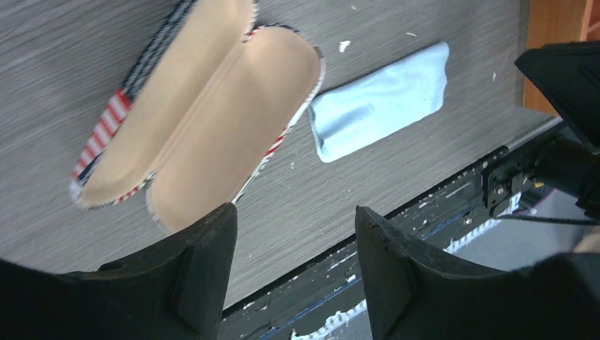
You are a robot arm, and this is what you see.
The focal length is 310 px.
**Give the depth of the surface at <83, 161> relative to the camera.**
It's roughly 15.7 centimeters from the lens.

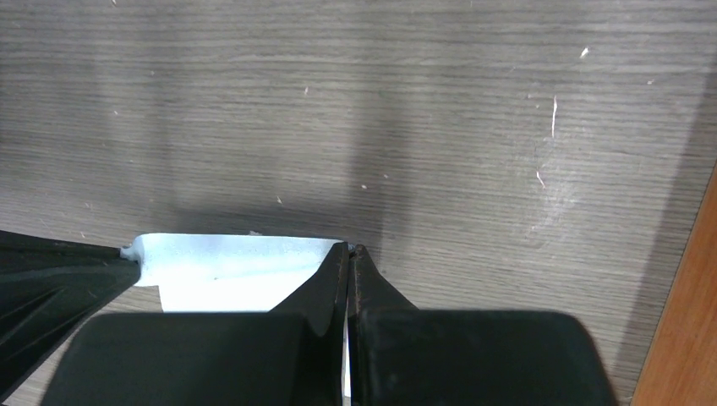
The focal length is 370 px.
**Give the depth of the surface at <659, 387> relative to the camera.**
It's roughly 16.0 centimeters from the lens.

